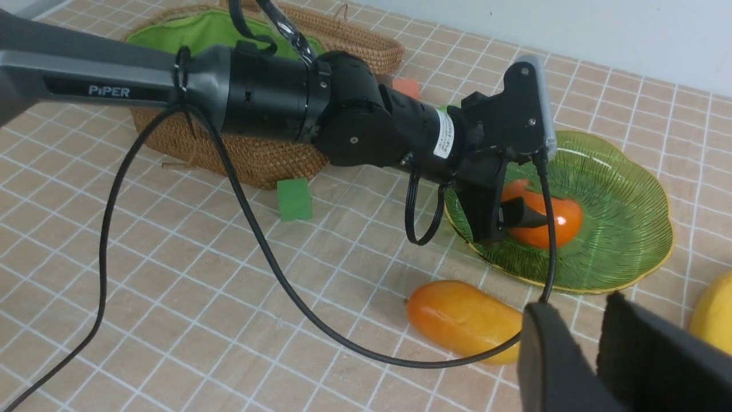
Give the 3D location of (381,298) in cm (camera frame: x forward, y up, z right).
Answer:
(54.5, -8.7, 0.4)

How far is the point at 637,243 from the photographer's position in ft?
1.91

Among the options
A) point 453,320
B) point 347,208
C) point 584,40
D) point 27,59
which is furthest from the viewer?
point 584,40

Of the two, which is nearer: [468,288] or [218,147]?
[218,147]

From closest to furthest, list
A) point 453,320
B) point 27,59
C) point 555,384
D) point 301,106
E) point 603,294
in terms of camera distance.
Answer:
point 555,384
point 27,59
point 301,106
point 453,320
point 603,294

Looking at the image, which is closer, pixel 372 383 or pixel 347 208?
pixel 372 383

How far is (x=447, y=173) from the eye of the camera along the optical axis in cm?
41.2

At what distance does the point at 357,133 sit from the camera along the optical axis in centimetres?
35.8

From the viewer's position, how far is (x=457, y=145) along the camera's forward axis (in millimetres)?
407

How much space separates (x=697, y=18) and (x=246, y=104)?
704mm

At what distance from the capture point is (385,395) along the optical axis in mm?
476

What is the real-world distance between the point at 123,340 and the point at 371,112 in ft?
1.15

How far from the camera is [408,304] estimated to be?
49.7 cm

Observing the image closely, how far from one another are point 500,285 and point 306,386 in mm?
227

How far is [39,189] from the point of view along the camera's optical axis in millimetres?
648

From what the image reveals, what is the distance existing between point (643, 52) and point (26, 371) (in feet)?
2.95

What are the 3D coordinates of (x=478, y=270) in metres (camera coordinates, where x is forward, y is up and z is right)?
(0.568, -0.061, 0.111)

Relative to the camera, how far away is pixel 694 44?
76.3cm

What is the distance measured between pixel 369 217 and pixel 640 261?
299mm

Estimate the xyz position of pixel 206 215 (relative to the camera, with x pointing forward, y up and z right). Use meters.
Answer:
(0.621, 0.000, -0.204)

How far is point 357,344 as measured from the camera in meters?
0.51

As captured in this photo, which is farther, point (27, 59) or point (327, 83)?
point (327, 83)

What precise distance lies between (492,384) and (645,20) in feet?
1.99
